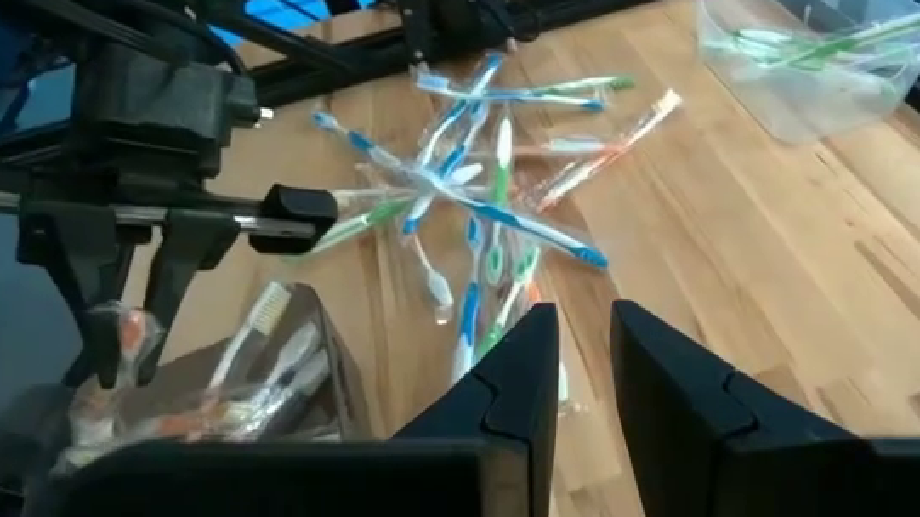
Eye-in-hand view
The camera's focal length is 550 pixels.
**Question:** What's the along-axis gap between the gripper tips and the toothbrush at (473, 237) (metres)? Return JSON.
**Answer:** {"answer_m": 0.321}

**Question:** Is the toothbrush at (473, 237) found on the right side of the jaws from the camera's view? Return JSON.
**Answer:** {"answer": false}

